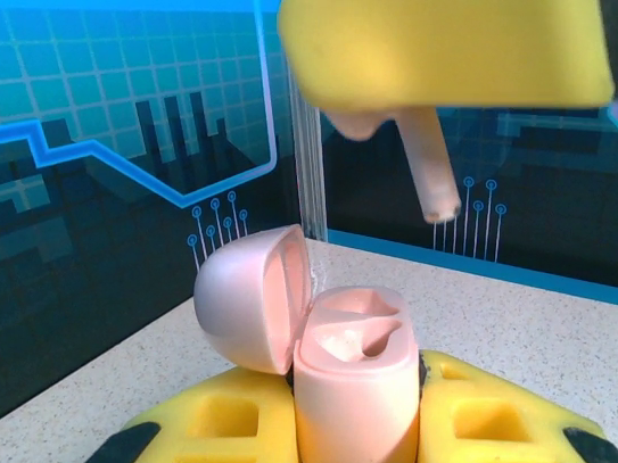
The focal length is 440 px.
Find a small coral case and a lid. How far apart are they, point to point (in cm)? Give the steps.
Small coral case: at (347, 341), depth ≈ 7.6 cm
Lid: at (254, 283), depth ≈ 6.9 cm
Difference across the image ≈ 1.8 cm
Depth difference = 7.6 − 6.9 = 0.7 cm
Total distance = √(difference across the image² + depth difference²) = √(1.8² + 0.7²) = 1.9 cm
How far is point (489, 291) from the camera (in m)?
0.653
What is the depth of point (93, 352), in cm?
55.5
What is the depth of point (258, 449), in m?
0.061
